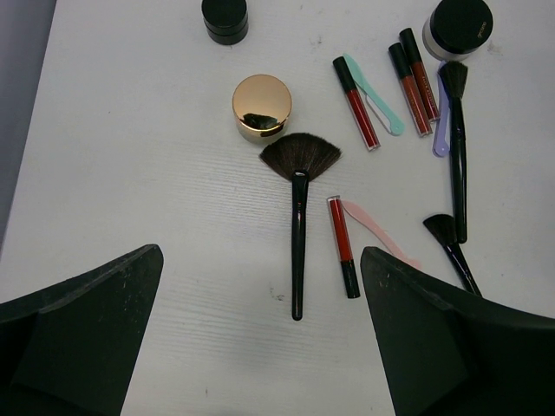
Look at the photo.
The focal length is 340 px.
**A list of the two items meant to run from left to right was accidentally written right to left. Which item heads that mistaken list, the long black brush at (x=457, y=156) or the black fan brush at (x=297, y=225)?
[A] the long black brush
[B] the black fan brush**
A

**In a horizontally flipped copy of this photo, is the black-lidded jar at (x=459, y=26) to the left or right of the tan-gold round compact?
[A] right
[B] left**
B

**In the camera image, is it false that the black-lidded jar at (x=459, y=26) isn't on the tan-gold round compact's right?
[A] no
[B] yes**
B

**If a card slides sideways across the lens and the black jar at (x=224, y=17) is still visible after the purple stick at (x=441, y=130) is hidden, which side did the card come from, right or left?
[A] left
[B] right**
B

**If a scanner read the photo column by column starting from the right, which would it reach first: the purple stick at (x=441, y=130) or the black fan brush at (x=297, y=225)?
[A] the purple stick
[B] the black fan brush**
A

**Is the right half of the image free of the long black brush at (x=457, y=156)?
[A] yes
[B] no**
B

